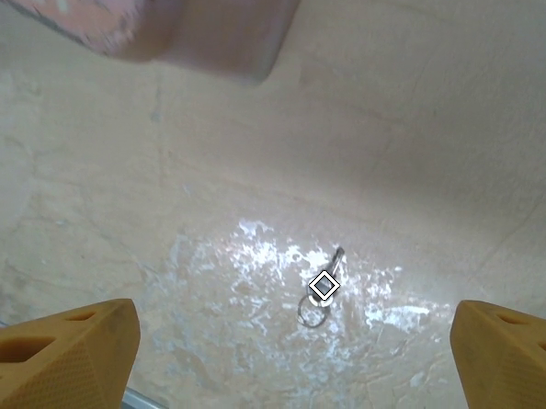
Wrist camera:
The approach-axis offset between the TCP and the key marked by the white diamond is 6.5cm.
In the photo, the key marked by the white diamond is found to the right of the gripper.
